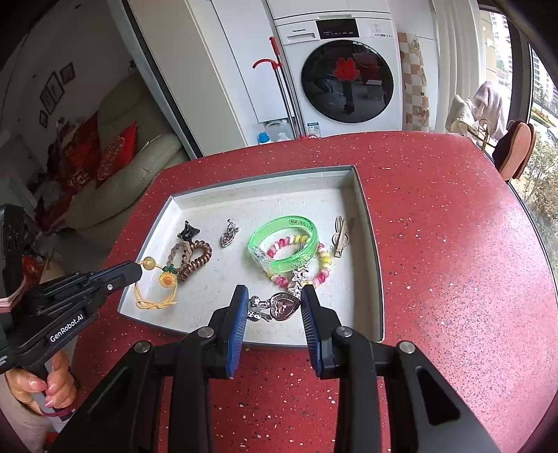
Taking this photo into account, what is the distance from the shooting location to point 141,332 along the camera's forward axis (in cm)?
22.6

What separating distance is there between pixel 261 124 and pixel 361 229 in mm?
1214

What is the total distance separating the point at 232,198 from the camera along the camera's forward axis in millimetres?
323

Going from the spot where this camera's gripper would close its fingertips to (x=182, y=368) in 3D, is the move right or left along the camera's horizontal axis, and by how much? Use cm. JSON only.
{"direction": "left", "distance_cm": 3.0}

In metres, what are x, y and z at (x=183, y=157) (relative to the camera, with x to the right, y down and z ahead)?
(-0.518, -0.464, 1.099)

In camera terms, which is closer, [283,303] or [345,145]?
[283,303]

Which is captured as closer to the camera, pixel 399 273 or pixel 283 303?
pixel 283 303

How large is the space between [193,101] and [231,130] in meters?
0.245

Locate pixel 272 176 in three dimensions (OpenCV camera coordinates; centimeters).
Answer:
(0.0, -8.4, 28.5)

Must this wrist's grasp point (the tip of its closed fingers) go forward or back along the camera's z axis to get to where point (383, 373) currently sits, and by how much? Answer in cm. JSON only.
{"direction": "back", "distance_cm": 6.9}

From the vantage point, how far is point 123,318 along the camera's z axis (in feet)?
0.818

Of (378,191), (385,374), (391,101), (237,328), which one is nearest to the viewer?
(385,374)

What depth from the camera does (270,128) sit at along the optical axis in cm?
120.8

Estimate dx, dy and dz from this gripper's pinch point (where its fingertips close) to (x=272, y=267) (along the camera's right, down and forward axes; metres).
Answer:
(-0.001, -0.008, 0.079)

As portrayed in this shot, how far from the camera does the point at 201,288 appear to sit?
0.241 metres

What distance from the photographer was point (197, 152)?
3.526 feet

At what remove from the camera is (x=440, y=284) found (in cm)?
16.5

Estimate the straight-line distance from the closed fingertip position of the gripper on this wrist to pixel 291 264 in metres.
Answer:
0.074

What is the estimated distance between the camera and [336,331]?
0.075 metres

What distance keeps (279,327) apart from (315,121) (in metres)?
1.198

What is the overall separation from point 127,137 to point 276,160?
4.249 ft

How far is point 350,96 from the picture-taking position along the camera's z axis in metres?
0.917

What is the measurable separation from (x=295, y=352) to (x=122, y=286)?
0.168 m

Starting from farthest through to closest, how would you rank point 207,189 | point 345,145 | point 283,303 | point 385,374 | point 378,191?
1. point 345,145
2. point 207,189
3. point 378,191
4. point 283,303
5. point 385,374

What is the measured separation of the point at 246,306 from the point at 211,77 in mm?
974

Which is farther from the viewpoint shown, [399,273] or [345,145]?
[345,145]

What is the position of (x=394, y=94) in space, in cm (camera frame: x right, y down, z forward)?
(66.4, -78.8, 84.0)
